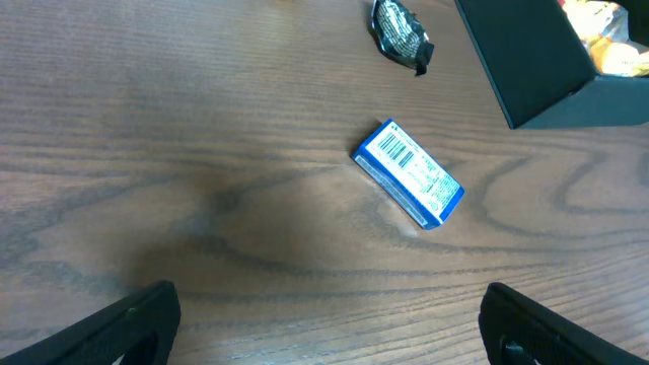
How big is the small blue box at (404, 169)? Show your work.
Actual span ~ 7.5 cm
Edges: (371, 136), (449, 214)
Apparent span = sqrt((449 - 371)**2 + (214 - 136)**2) = 110 px
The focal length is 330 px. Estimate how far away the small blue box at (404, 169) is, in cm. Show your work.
Depth = focal length * actual span / apparent span = 330 * 7.5 / 110 = 22.5 cm
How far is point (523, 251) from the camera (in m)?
0.260
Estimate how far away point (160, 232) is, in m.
0.184
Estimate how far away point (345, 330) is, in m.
0.196
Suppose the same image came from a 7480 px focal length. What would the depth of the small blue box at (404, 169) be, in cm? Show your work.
Depth = focal length * actual span / apparent span = 7480 * 7.5 / 110 = 510.0 cm
